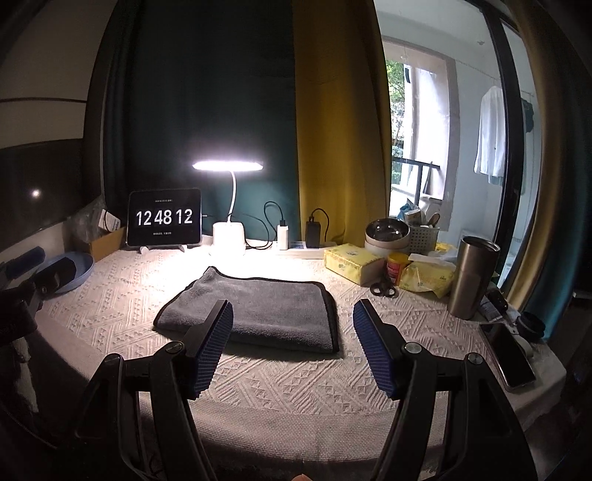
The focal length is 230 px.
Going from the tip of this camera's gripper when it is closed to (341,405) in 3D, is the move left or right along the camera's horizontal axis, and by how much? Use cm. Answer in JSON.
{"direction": "right", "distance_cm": 5.7}

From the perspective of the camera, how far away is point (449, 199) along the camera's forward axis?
6.416 ft

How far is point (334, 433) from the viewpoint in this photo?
0.179m

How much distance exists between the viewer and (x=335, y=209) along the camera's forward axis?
2.155 feet

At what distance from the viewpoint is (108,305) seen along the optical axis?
1.107 feet

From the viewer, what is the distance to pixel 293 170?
636 mm

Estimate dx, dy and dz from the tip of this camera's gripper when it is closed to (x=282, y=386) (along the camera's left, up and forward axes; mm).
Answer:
(14, -146, 117)

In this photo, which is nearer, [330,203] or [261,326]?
[261,326]

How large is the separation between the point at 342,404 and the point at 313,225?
18.39 inches

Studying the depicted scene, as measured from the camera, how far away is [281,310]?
386mm

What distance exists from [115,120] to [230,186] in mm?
510

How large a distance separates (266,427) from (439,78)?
2.915 m

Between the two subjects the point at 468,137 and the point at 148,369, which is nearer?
the point at 148,369

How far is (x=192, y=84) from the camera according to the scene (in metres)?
0.544

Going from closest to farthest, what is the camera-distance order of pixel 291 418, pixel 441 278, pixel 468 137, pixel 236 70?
pixel 291 418, pixel 441 278, pixel 236 70, pixel 468 137

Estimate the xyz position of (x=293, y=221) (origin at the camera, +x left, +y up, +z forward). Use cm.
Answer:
(-0.3, 6.2, 69.4)

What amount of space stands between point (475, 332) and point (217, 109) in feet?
2.756

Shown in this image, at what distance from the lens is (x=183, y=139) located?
616 mm

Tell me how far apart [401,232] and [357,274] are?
194mm

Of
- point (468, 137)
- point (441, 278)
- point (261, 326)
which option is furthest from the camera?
point (468, 137)

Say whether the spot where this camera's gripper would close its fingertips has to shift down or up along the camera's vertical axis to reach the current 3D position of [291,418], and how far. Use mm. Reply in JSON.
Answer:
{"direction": "down", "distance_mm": 163}

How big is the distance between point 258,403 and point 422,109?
2.935 m

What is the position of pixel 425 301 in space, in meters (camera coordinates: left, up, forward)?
(-0.284, -0.128, 0.418)

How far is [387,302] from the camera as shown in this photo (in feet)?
1.396

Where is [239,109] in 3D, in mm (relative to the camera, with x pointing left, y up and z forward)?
(151, 379, 560)

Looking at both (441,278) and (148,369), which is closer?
(148,369)

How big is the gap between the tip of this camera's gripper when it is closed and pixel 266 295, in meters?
0.318
